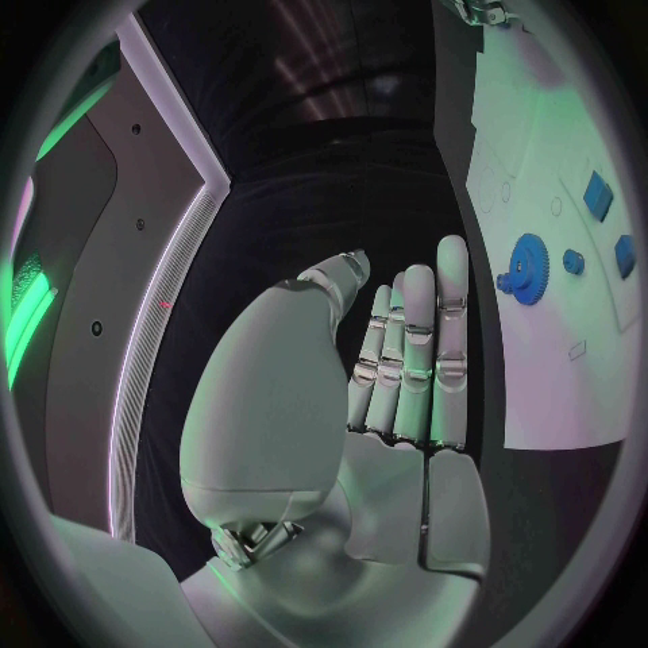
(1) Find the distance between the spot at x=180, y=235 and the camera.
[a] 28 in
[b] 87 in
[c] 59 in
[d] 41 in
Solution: d
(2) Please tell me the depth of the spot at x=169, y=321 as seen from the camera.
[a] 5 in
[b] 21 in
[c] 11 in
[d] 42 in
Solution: d
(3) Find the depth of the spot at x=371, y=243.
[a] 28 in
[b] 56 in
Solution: a
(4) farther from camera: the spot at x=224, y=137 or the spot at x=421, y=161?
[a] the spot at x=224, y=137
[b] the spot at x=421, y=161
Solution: a
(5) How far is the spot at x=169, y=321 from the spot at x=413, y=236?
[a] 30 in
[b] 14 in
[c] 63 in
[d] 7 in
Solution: c
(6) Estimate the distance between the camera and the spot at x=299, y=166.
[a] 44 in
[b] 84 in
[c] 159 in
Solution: a
